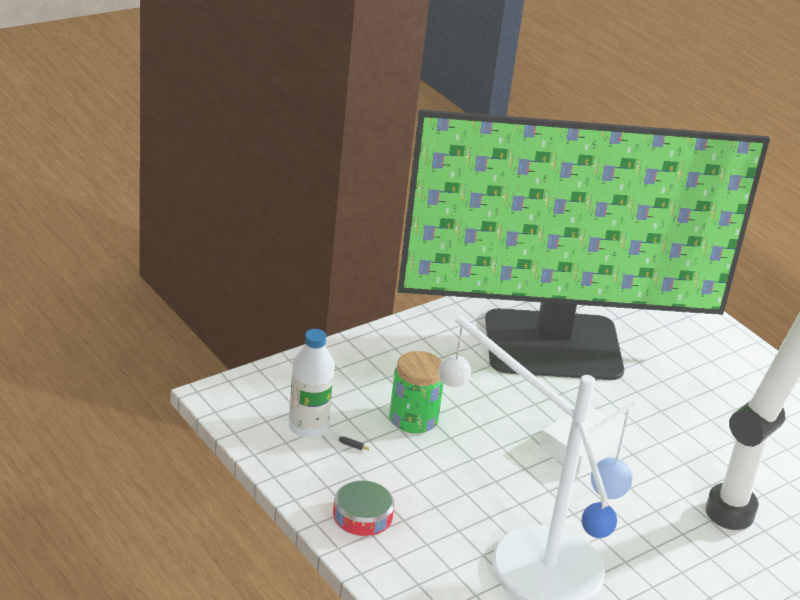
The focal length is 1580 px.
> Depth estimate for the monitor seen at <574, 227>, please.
It's 8.1 ft away.
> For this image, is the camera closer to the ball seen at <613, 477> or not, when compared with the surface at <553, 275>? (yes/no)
yes
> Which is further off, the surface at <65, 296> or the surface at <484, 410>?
I'd go with the surface at <65, 296>.
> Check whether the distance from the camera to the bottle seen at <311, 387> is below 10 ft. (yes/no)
yes
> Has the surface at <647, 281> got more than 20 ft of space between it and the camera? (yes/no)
no
